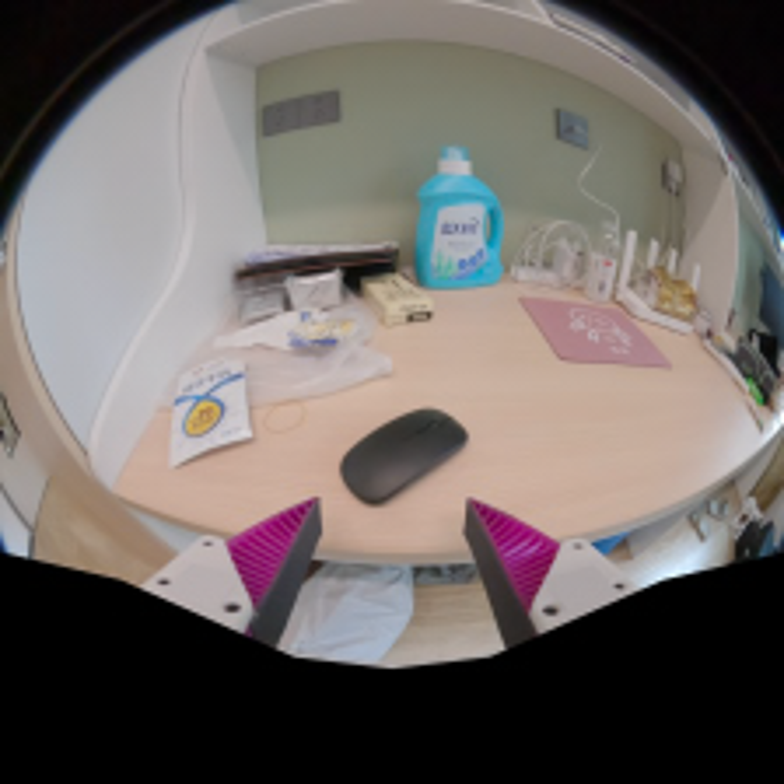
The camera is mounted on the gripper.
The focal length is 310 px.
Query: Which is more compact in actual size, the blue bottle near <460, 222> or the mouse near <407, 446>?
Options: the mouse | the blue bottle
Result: the mouse
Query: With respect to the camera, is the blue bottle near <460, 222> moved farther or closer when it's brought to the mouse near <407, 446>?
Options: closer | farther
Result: closer
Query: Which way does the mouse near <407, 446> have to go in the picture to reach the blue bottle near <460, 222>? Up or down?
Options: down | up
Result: up
